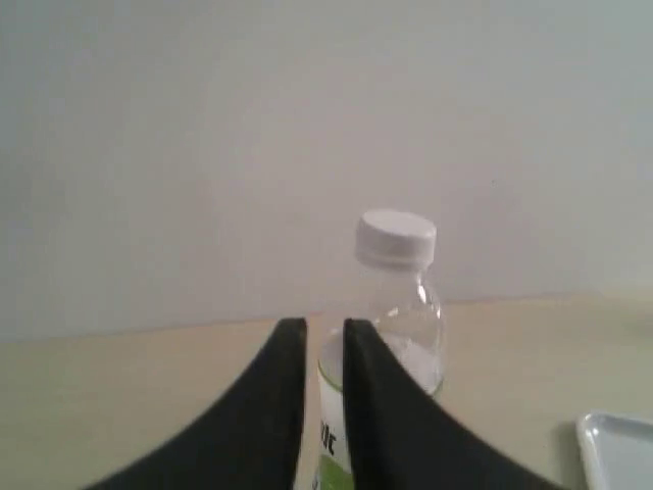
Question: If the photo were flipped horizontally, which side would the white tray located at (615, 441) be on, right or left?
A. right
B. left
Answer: B

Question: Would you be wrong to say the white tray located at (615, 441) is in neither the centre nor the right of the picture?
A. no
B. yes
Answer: B

